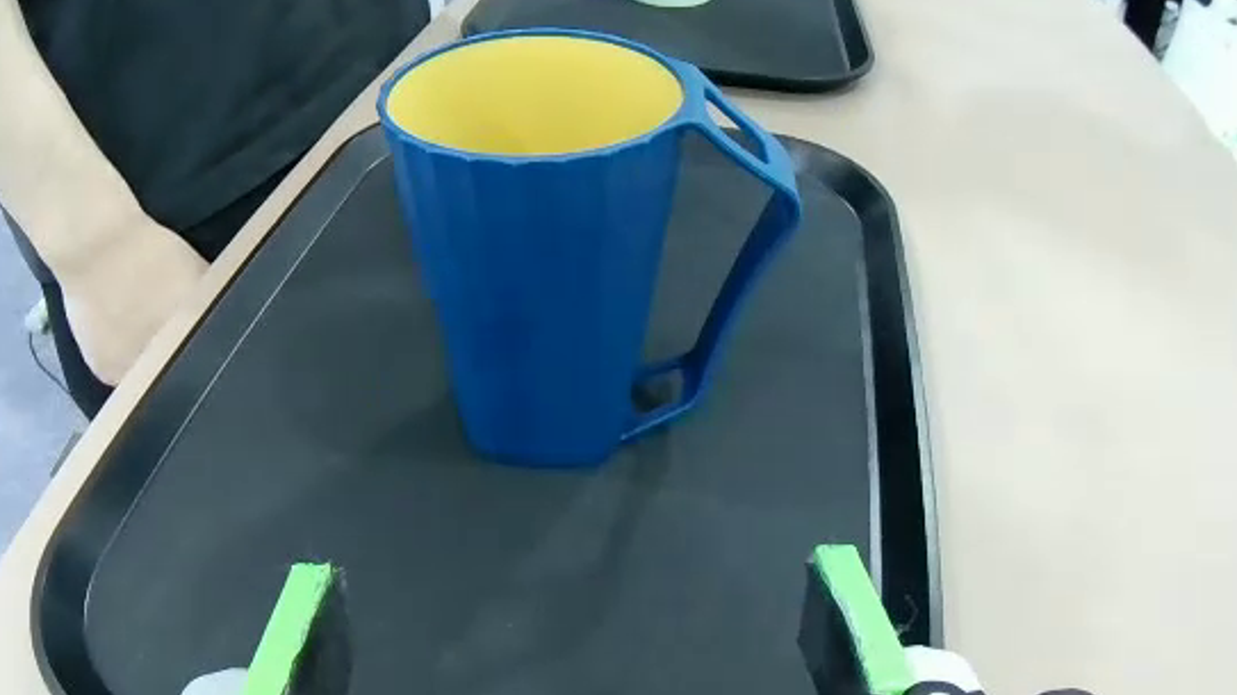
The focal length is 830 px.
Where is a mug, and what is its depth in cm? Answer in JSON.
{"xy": [556, 244], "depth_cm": 19.0}
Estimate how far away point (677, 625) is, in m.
0.216
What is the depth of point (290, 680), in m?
0.101
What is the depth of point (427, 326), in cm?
30.6
